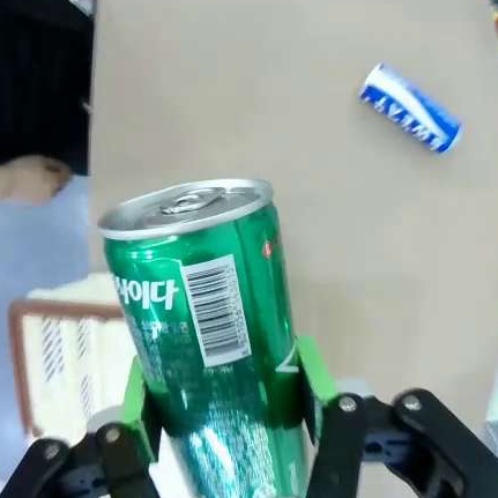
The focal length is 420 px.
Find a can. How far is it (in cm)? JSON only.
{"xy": [194, 249], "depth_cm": 9.8}
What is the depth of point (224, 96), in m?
0.521
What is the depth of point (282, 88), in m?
0.510
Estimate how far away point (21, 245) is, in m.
1.545
